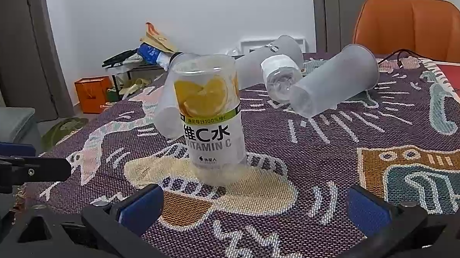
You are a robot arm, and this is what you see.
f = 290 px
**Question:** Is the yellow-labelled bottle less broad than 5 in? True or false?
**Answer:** True

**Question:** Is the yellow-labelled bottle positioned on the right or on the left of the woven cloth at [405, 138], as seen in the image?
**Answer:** left

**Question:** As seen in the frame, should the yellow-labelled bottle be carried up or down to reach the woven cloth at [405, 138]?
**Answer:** down

